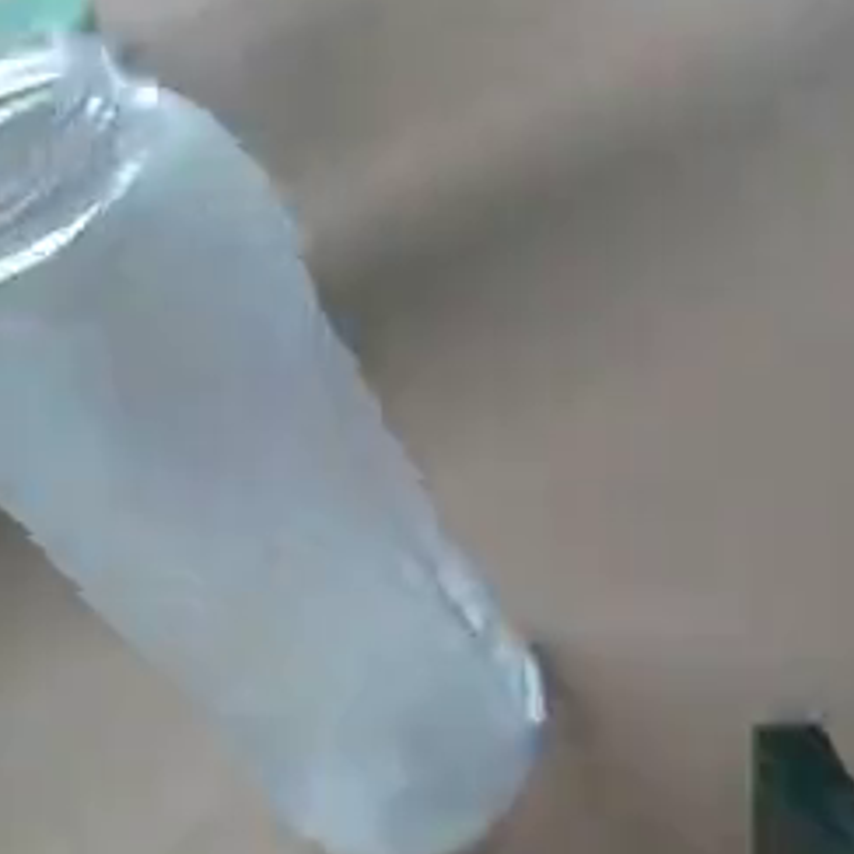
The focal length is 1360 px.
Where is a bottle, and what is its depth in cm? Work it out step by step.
Position in the image: (194, 432)
Edges: (60, 569), (332, 327)
Apparent size = √((332 - 60)² + (569 - 327)²) = 364 px
Physical size ≈ 7.9 cm
Distance = focal length · physical size / apparent size = 1360 · 7.9 / 364 = 29.5 cm
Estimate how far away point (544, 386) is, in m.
0.50
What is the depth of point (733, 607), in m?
0.40
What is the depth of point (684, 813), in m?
0.36
